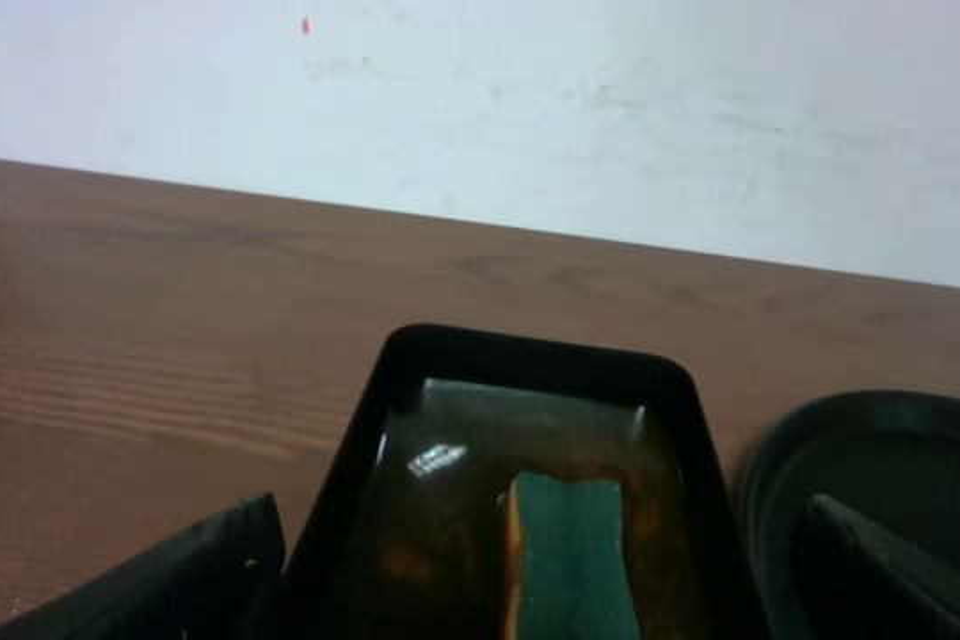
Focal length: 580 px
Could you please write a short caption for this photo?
A green-topped sponge sits in a black tray of liquid on a wooden table, beside a round dark dish.
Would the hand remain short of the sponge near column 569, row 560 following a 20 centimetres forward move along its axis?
No.
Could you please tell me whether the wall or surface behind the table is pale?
Yes, it is pale.
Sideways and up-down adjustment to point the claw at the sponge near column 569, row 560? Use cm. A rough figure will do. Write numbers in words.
One centimetre to the right and twelve centimetres down.
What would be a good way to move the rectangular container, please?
Keep it level and move slowly to avoid spills.
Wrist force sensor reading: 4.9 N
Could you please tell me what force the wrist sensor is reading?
4.9 N
